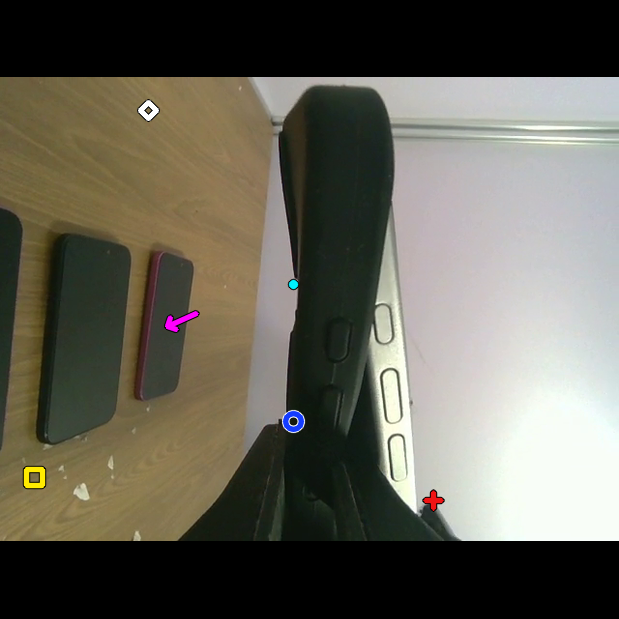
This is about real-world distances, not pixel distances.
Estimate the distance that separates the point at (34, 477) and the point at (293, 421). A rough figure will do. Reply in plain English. roughly 11 inches
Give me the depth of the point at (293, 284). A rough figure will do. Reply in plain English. I'd estimate 29 inches.
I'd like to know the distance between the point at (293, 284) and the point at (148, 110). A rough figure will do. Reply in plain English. Close to 18 inches.
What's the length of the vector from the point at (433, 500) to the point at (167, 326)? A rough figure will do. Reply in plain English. The distance is about 24 inches.
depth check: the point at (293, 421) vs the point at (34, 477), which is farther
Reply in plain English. The point at (34, 477) sits farther back.
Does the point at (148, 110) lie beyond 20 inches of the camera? no
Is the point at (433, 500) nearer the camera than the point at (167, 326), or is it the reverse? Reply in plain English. The closer one is the point at (167, 326).
